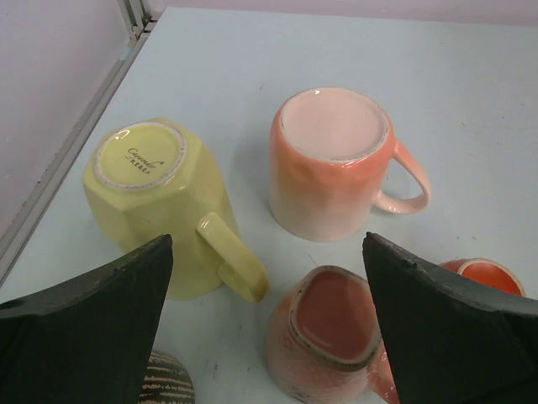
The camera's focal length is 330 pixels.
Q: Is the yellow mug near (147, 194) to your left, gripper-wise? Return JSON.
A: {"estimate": true}
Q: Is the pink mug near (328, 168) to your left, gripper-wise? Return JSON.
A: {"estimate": false}
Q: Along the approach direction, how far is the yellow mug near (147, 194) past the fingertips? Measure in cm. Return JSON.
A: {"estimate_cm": 2.2}
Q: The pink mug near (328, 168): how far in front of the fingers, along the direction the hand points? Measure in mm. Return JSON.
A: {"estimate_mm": 60}
